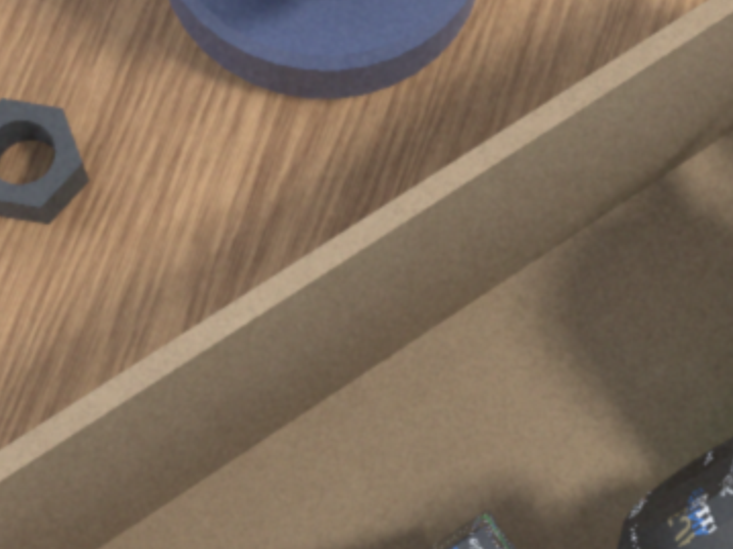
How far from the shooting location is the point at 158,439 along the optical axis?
46.1 centimetres

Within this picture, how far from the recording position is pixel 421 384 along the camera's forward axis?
575 millimetres

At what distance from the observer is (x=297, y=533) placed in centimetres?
55.8

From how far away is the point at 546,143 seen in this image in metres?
0.438

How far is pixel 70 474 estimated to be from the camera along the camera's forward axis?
43.2 cm

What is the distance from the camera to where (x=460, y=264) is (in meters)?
0.510

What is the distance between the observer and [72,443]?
405 mm

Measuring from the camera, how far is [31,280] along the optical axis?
58.3 cm

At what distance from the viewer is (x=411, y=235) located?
1.424 ft
